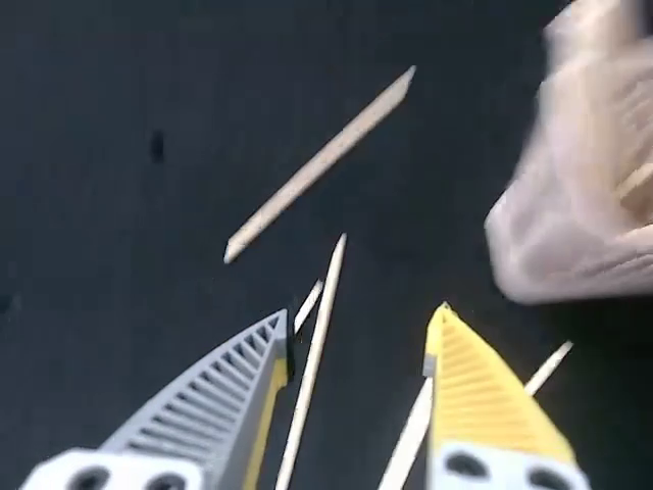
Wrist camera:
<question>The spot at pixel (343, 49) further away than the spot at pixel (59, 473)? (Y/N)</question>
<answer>Y</answer>
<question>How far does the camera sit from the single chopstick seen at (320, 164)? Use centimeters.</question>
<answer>approximately 32.1 centimeters</answer>
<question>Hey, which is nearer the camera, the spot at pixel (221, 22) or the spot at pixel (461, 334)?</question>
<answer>the spot at pixel (461, 334)</answer>
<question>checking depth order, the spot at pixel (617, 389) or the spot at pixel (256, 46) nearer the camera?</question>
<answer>the spot at pixel (617, 389)</answer>
